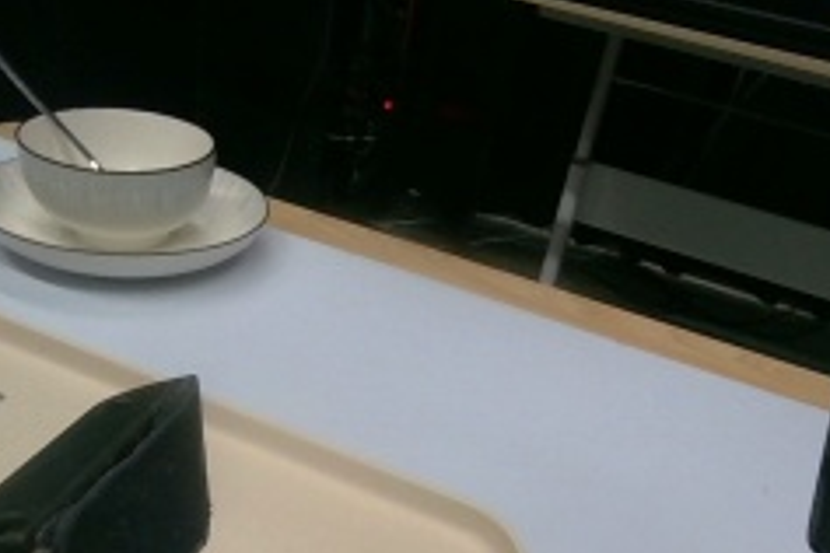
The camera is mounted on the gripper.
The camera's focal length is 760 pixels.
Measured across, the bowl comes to 10.2 cm.
